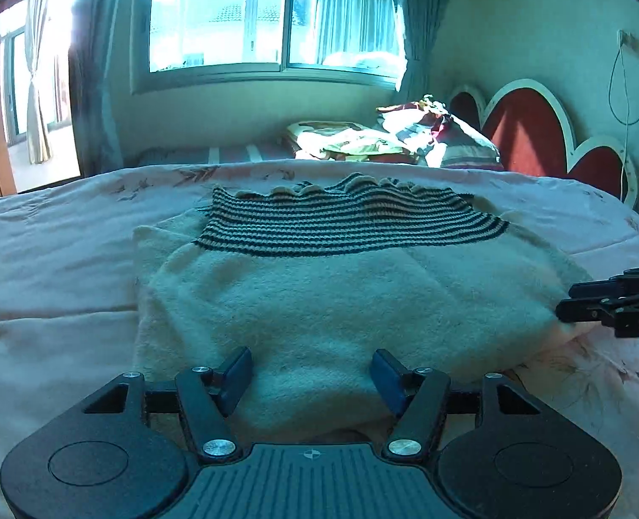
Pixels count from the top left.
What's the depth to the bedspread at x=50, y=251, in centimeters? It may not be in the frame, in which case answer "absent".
26 centimeters
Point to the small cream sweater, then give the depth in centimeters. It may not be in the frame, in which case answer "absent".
x=312, y=301, 19 centimeters
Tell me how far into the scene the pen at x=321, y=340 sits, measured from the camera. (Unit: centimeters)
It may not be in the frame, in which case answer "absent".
absent
